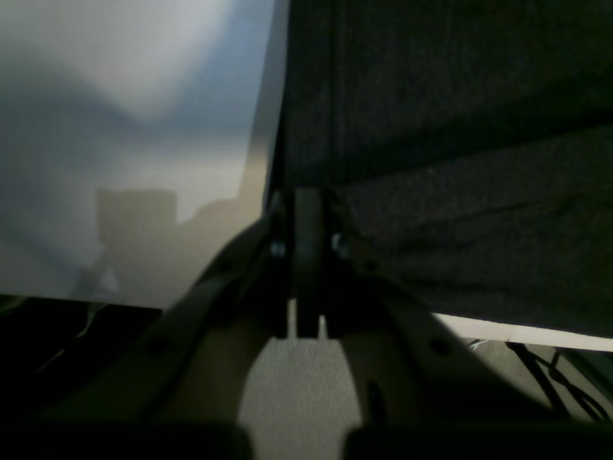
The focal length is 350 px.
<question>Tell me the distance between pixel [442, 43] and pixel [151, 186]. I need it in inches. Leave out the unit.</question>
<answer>7.0</answer>
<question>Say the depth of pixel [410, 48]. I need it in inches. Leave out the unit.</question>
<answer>7.0</answer>
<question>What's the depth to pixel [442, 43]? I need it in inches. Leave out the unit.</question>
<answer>6.9</answer>
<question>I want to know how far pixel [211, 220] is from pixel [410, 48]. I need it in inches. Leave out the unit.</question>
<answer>5.6</answer>
